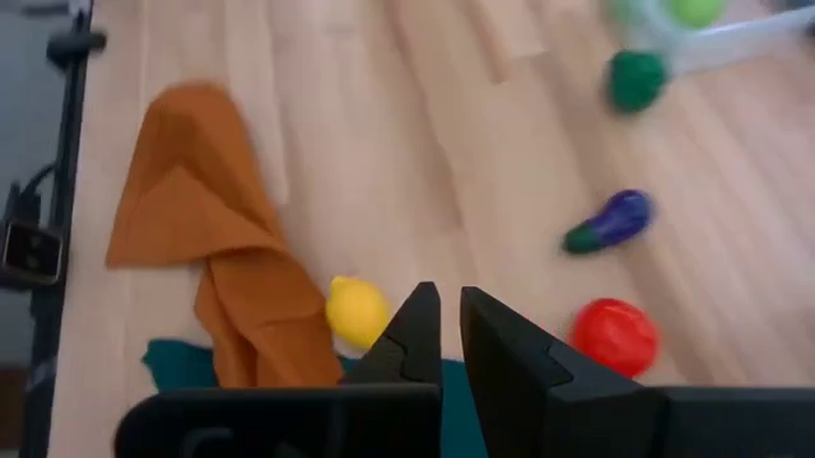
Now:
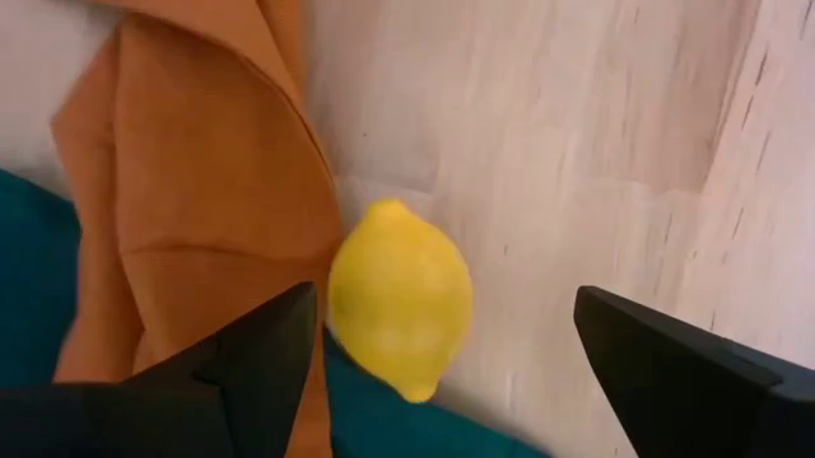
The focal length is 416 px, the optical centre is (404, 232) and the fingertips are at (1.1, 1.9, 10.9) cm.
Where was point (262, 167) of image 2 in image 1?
[286, 285]
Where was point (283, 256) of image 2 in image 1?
[305, 317]
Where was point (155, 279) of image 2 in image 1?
[264, 337]
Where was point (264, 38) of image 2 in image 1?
[268, 237]
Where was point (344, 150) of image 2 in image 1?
[315, 273]
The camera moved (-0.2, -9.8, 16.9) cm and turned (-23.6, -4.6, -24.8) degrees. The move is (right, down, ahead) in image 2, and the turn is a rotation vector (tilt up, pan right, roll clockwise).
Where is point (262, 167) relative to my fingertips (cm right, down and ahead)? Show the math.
Match in image 1: (286, 285)
Lens distortion: small
Without the rotation = (286, 285) rotated by (23.6, 4.6, 24.8) degrees = (341, 66)
Disparity in y = 66 - 167 = -101 px
Pixels from centre = 66 - 232 = -166 px
Depth = (focal length * move down - pixels from centre * move ahead) / disparity = (416 * (-9.8) - (-166) * 16.9) / (-101) = (-4076.8 - (-2805.4)) / (-101) = -1271.4 / (-101) = 12.6 cm
Right of the camera = (x - centre x) * depth / focal length = (262 - 404) * 12.6 / 416 = -4.3 cm
Down from the camera = (y - centre y) * depth / focal length = (167 - 232) * 12.6 / 416 = -2.0 cm
From the fingertips = (right, down, depth) - fingertips = (-4.3, -2.0, 12.6) - (1.1, 1.9, 10.9) = (-5.4, -3.9, 1.7) cm
Between the fingers? no
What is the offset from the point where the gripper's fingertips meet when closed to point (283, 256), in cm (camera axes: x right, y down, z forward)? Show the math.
Match in image 1: (305, 317)
Lens distortion: small
Without the rotation = (305, 317) rotated by (23.6, 4.6, 24.8) degrees = (348, 106)
Disparity in y = 106 - 256 = -150 px
Pixels from centre = 106 - 232 = -126 px
Depth = (focal length * move down - pixels from centre * move ahead) / disparity = (416 * (-9.8) - (-126) * 16.9) / (-150) = (-4076.8 - (-2129.4)) / (-150) = -1947.4 / (-150) = 13.0 cm
Right of the camera = (x - centre x) * depth / focal length = (283 - 404) * 13.0 / 416 = -3.8 cm
Down from the camera = (y - centre y) * depth / focal length = (256 - 232) * 13.0 / 416 = 0.8 cm
From the fingertips = (right, down, depth) - fingertips = (-3.8, 0.8, 13.0) - (1.1, 1.9, 10.9) = (-4.9, -1.1, 2.1) cm
Between the fingers? no
